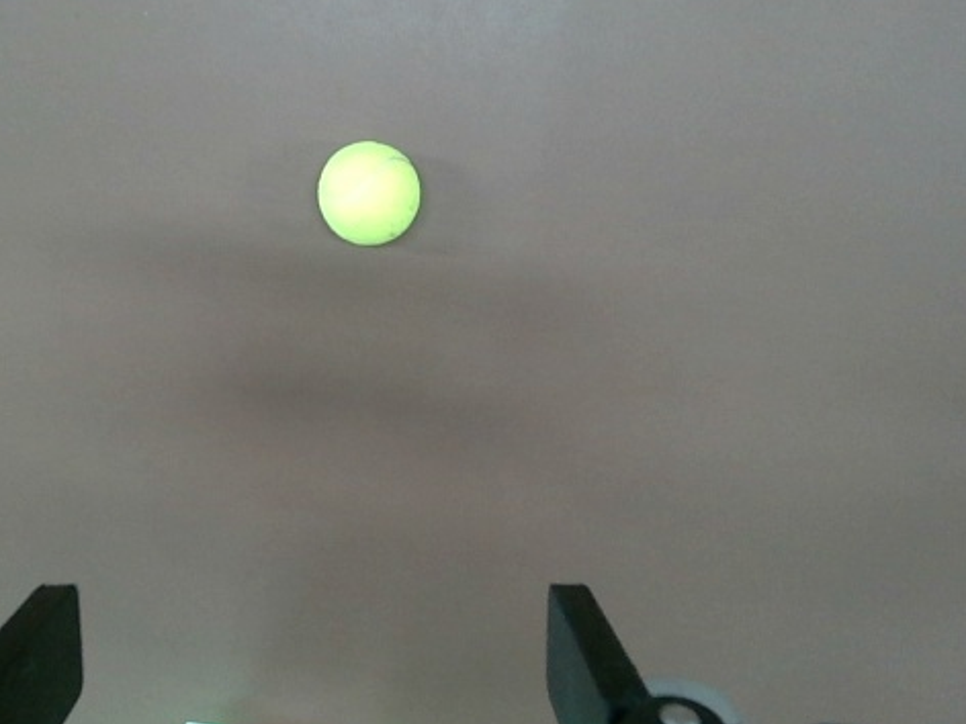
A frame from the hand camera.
Query: Point to the ball, then give the depth in centimetres.
Result: 371,193, 50 cm
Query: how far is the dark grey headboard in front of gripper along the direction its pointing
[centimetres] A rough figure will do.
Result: Not in frame
